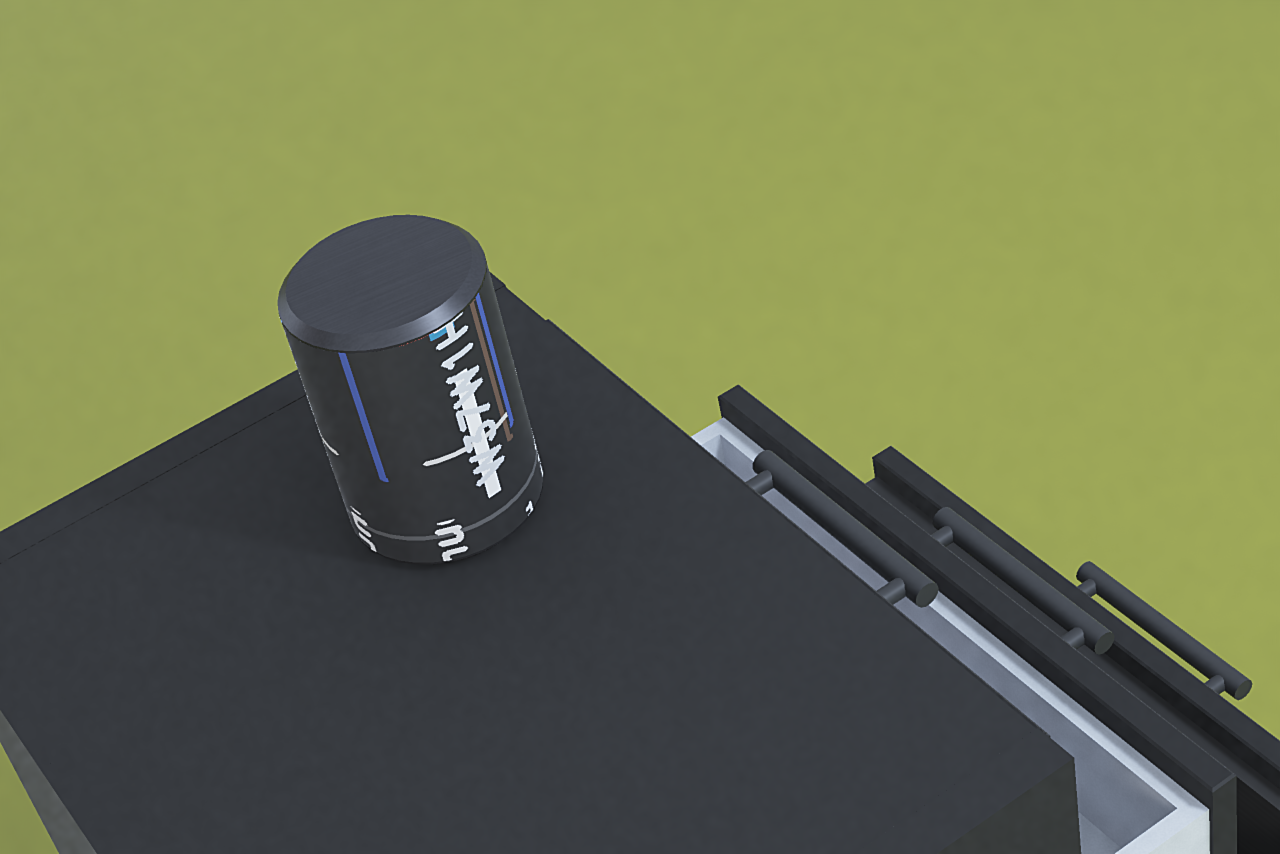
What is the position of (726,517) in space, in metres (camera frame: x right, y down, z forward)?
(0.031, 0.033, 0.854)

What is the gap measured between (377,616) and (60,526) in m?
0.149

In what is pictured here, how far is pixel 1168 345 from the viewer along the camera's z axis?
62.29 inches

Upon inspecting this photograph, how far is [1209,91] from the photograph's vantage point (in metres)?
1.789

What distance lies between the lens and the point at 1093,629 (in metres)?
0.967

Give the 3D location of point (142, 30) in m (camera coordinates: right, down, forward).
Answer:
(-0.451, -0.359, 2.136)

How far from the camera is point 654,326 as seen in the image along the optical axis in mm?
1691

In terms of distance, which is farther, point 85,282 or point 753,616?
point 85,282

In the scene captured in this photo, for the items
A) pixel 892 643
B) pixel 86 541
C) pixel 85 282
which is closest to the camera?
pixel 892 643

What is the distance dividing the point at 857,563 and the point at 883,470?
15.0cm

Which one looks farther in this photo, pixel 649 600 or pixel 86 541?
pixel 86 541

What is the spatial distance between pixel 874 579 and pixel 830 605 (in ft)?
0.643

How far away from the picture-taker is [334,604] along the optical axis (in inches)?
33.64

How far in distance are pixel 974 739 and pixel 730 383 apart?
88.3 centimetres

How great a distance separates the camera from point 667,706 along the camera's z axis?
790 millimetres

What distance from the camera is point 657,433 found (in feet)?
2.934

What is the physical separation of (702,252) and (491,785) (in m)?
1.005

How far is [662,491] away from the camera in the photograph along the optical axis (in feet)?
2.853

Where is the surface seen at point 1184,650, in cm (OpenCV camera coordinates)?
(24.8, 10.2, 107.1)

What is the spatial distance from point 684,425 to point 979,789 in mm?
875

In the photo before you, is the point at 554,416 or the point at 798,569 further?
the point at 554,416

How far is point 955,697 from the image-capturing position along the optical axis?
772 mm

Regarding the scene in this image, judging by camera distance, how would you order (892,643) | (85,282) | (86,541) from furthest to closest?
1. (85,282)
2. (86,541)
3. (892,643)
